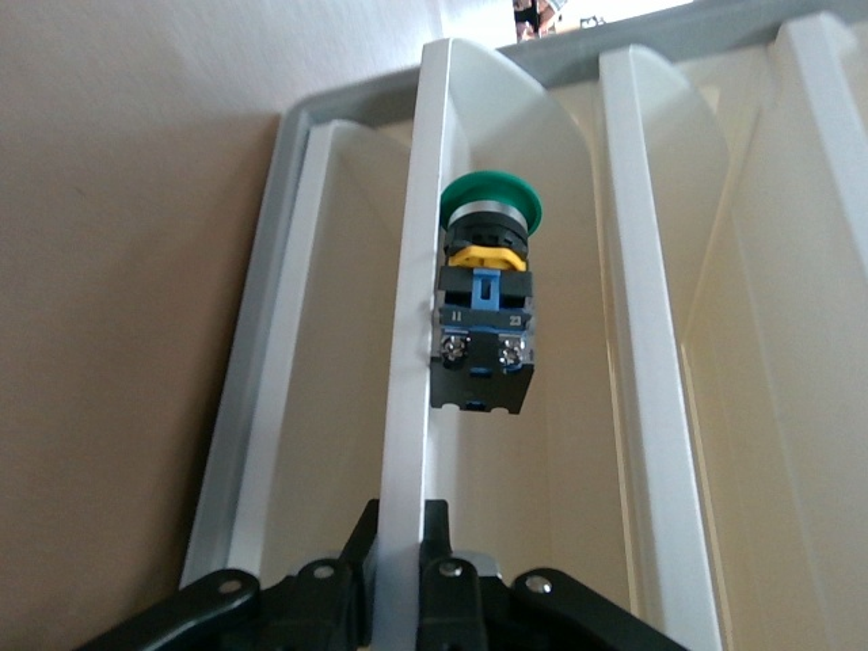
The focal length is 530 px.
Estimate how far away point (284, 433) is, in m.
0.183
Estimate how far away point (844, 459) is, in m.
0.184
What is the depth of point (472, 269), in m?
0.162
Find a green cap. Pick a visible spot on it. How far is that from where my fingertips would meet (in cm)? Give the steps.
Where the fingertips would meet: pixel (405, 530), depth ≈ 16.4 cm
Green cap: pixel (478, 186), depth ≈ 18.1 cm
Forward = object depth - fingertip depth = 18.1 - 16.4 = 1.7 cm
Right of the fingertips ≈ 2.4 cm
Down from the fingertips ≈ -11.2 cm
Straight-line distance = √(forward² + right² + down²) = √(1.7² + 2.4² + (-11.2)²) = 11.6 cm
